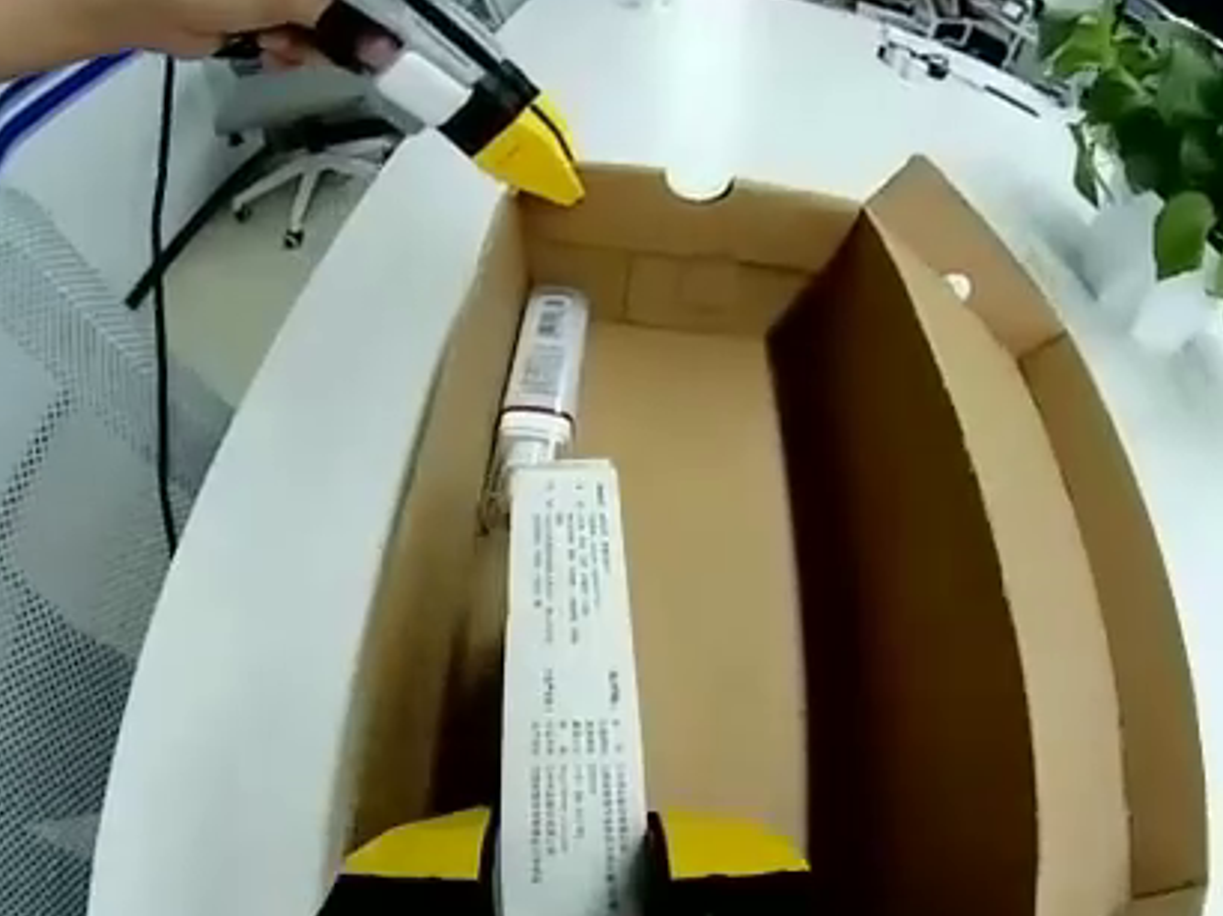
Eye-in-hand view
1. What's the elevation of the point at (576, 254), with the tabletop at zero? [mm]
~46mm
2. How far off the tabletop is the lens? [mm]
~212mm
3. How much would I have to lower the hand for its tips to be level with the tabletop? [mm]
~74mm
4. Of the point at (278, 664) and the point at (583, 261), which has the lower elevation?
the point at (278, 664)
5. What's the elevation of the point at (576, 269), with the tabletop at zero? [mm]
~38mm
